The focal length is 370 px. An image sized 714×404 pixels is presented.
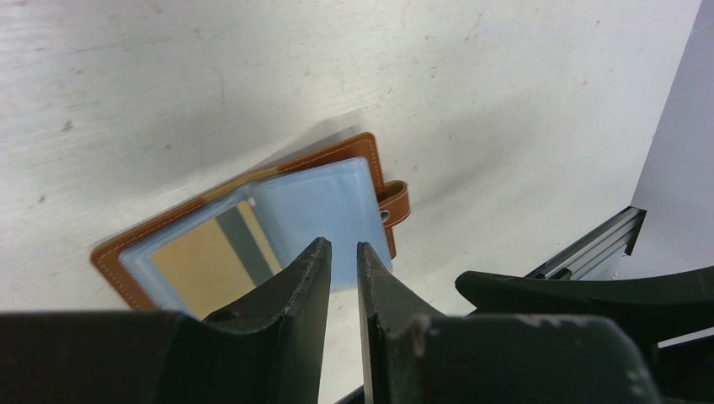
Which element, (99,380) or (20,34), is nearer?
(99,380)

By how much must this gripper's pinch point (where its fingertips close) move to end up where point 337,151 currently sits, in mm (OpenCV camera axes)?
(-5, -50, 65)

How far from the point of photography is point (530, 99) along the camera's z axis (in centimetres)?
31.5

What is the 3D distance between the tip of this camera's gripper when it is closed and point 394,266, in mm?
162

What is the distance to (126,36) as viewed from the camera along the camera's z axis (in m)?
0.15

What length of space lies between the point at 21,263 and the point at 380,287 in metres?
0.17

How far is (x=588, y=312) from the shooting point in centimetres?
16.9

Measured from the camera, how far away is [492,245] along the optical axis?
0.38 m

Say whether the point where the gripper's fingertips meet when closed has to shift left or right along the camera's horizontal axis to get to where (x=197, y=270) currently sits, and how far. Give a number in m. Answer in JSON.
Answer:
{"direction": "left", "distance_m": 0.078}

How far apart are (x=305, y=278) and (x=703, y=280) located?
0.17 metres

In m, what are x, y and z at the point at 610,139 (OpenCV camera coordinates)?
(0.307, -0.081, 0.434)

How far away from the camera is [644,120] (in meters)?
0.47

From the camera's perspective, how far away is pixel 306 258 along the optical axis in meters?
0.12

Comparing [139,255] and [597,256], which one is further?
[597,256]

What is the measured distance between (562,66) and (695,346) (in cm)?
25.3

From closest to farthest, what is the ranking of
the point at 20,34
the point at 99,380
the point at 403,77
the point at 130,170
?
the point at 99,380 → the point at 20,34 → the point at 130,170 → the point at 403,77

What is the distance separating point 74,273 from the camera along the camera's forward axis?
0.563 feet

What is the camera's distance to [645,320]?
0.16m

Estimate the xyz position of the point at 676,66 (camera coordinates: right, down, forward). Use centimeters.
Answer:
(41.0, -17.9, 45.9)

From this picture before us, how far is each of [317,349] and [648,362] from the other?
0.16 metres

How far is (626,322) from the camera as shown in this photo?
0.534 ft

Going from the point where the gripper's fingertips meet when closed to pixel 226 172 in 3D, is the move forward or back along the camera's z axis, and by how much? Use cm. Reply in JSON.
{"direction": "forward", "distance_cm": 4.4}

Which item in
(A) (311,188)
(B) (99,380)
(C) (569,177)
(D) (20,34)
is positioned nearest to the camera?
(B) (99,380)

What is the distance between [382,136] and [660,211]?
0.56 metres

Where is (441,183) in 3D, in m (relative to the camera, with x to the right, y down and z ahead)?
(0.070, -0.018, 0.295)

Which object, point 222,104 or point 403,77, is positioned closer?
point 222,104

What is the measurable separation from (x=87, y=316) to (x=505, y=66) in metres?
0.31
